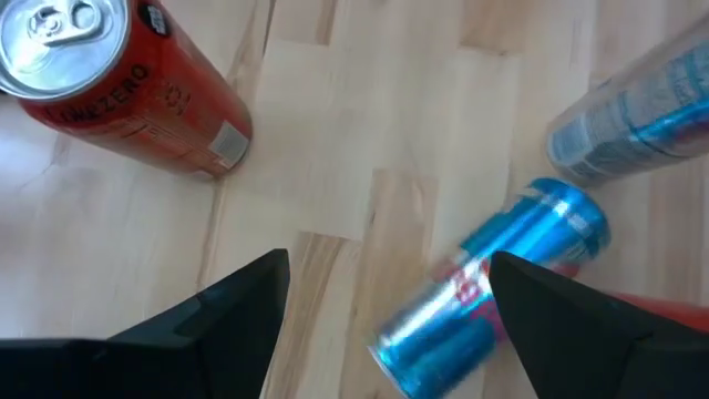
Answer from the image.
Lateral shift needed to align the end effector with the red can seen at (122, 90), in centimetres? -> Left 9.3 cm
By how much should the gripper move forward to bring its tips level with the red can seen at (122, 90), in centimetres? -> Roughly 3.4 cm
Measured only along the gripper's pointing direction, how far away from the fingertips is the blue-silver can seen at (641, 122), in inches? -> Roughly 2.3 in
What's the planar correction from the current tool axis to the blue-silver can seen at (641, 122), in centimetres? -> Right 11.2 cm and up 3.6 cm
